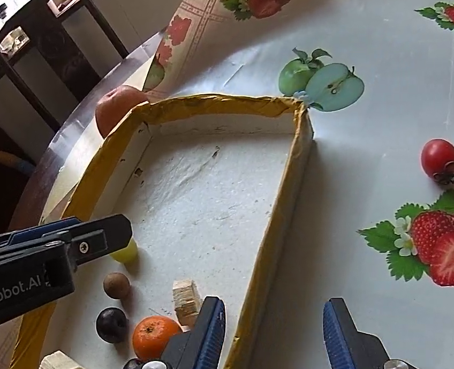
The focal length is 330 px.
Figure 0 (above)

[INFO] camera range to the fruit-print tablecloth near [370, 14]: 30.9 cm
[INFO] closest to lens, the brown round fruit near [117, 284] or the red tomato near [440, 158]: The red tomato
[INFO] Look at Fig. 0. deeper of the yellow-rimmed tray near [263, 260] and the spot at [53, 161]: The spot at [53, 161]
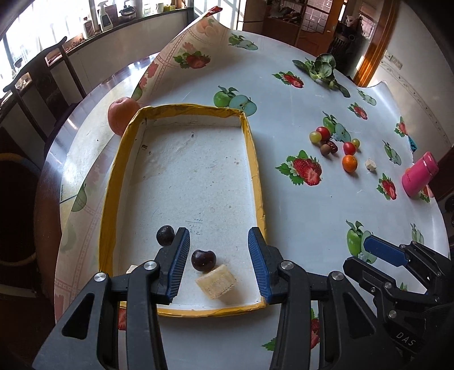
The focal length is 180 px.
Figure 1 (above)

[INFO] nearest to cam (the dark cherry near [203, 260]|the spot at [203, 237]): The dark cherry near [203, 260]
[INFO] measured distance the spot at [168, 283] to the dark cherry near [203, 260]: 11.7 cm
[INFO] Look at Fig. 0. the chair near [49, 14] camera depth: 90.8 cm
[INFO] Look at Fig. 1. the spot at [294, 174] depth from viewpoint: 27.1 cm
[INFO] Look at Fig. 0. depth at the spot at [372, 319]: 17.0 cm
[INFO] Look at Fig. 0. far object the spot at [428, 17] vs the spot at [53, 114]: The spot at [53, 114]
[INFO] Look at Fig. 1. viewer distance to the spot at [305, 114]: 33.3 cm
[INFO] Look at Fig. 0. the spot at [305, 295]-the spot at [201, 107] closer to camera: The spot at [305, 295]
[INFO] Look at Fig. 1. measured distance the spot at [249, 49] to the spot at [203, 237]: 50.2 cm
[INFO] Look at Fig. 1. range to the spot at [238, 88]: 34.1 cm
